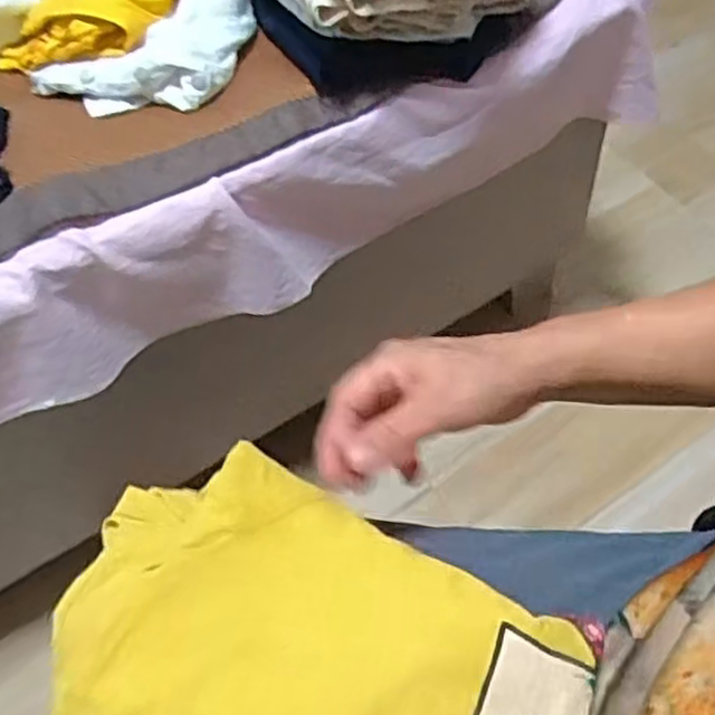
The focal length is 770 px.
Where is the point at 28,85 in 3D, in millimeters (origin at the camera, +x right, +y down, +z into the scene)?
(-288, -240, 665)

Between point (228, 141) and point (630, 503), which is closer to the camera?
point (228, 141)

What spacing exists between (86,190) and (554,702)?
0.46 meters

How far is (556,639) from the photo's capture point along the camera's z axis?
38.8 centimetres

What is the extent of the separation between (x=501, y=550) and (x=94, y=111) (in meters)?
0.48

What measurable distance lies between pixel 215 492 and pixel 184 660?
0.08 m

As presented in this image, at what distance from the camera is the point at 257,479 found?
16.92 inches

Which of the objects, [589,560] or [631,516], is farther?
[631,516]

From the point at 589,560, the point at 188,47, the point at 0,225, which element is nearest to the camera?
the point at 589,560

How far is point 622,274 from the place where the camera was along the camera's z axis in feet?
3.65

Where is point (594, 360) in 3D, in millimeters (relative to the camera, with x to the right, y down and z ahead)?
(132, 0, 421)

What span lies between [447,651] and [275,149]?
0.39 metres

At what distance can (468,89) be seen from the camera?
0.62 metres

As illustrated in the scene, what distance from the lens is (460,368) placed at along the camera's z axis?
41.7 cm

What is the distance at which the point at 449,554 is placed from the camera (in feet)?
1.56

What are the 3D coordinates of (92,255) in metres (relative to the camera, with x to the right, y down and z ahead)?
(-0.197, -0.079, 0.578)

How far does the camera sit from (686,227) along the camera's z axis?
1128 mm

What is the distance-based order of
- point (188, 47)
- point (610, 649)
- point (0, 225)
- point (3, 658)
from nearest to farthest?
point (610, 649), point (0, 225), point (188, 47), point (3, 658)

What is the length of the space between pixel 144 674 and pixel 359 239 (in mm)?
435

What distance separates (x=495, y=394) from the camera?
41.6 centimetres

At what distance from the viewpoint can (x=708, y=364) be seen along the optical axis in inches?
16.43

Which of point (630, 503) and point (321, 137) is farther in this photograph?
point (630, 503)

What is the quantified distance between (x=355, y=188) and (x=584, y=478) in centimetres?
52.8
